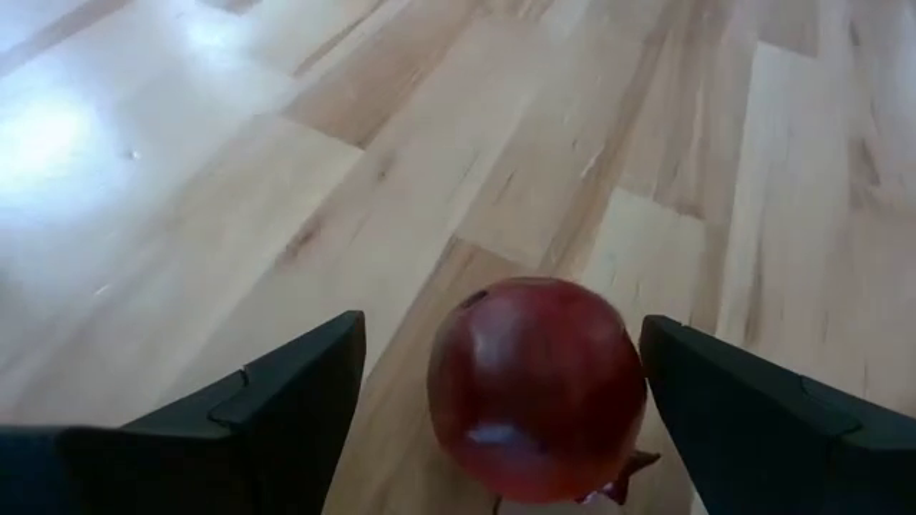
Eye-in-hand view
Q1. Fingertips to the dark red fruit: how far? Use a full sentence.
A1. The straight-line distance between the gripper tips and the dark red fruit is 23 mm.

